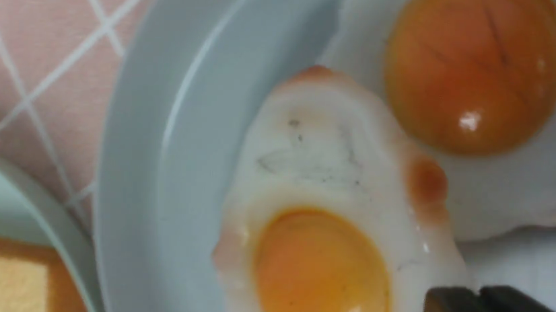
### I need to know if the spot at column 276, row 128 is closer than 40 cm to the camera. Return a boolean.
true

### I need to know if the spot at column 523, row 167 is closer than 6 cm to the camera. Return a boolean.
false

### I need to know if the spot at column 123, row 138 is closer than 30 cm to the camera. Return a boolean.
true

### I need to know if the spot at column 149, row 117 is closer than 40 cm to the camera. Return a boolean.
true

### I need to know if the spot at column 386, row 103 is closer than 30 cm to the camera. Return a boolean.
true

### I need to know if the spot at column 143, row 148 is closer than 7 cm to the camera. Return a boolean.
false

